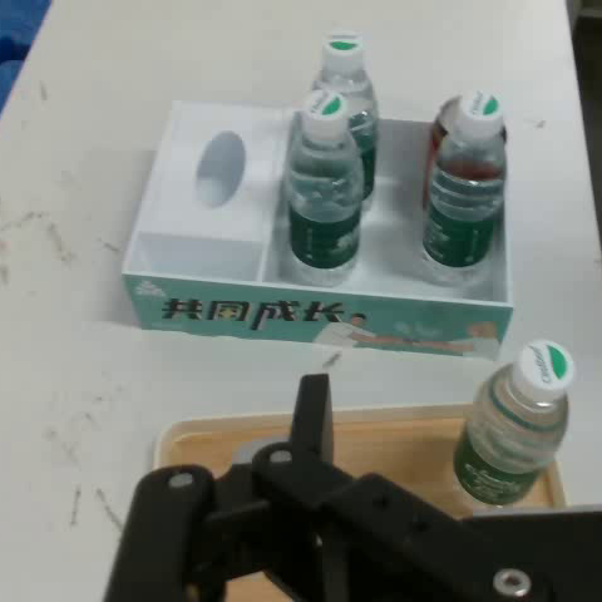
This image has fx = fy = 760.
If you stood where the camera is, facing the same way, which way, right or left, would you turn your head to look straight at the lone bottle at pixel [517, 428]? Right.
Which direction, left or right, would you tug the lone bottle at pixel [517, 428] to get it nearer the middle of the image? Left.
